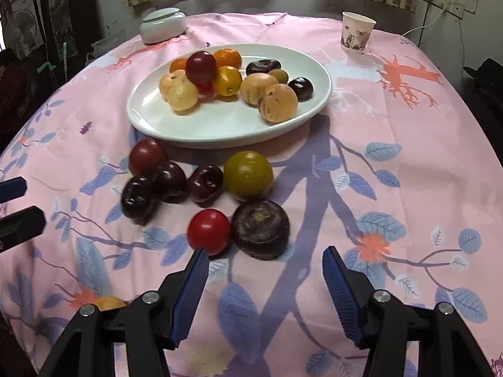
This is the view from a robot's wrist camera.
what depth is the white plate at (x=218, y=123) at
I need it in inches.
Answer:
9.5 in or so.
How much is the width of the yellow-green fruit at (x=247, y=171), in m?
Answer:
Somewhere near 0.037 m.
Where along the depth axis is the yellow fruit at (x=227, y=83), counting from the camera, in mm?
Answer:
I'd say 249 mm.
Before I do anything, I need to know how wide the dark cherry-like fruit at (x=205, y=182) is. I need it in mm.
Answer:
I'd put it at 28 mm.
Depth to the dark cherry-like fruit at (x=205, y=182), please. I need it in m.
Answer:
About 0.176 m.
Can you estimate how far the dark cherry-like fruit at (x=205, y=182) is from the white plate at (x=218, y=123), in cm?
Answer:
Best guess: 9.4 cm.
